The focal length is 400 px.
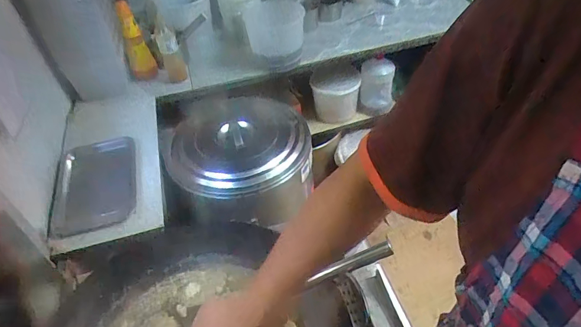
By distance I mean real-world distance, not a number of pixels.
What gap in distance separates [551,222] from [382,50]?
57.00 inches

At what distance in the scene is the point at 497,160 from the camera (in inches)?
11.50

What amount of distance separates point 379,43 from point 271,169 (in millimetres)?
787

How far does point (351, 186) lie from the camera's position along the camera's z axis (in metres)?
0.46

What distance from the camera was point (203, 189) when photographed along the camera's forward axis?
108.0 centimetres

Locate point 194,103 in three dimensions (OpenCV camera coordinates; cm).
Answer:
(-35.5, -22.2, 146.7)

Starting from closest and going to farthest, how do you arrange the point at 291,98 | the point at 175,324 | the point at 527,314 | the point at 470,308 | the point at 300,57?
the point at 527,314 < the point at 470,308 < the point at 175,324 < the point at 300,57 < the point at 291,98

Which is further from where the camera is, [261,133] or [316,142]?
[316,142]

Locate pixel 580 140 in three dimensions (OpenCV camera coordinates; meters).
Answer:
(0.171, -0.014, 0.234)

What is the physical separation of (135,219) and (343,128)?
1.02 m

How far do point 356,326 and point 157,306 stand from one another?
0.38 meters

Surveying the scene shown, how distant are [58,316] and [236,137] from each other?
2.075ft

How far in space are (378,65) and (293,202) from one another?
0.73m

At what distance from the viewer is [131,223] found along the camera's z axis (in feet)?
3.38

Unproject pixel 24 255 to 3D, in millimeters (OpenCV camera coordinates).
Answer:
(-519, 180, 773)

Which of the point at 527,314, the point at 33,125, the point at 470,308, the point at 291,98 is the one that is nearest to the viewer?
the point at 527,314

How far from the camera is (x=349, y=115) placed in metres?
1.73

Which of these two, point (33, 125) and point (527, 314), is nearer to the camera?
point (527, 314)

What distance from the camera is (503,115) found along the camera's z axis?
28.1 centimetres

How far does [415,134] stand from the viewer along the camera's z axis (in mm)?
368

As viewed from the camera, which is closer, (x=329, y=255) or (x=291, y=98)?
(x=329, y=255)

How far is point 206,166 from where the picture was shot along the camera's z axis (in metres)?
1.09

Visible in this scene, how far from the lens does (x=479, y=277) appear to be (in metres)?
0.33
